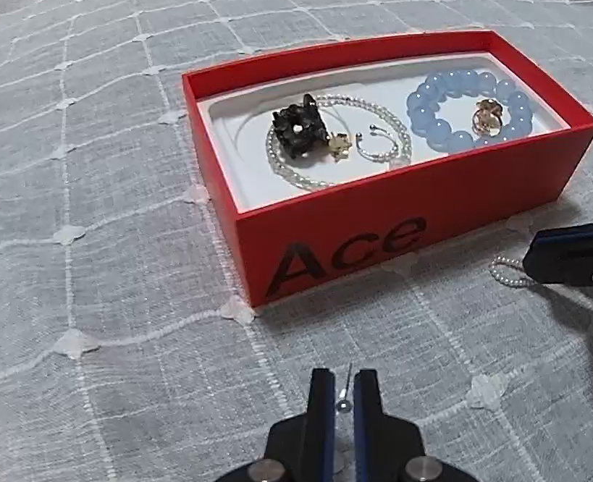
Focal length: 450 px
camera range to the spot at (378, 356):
6.5 inches
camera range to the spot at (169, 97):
10.8 inches
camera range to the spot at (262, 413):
5.9 inches
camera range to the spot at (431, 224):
7.2 inches
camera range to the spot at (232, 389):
6.1 inches
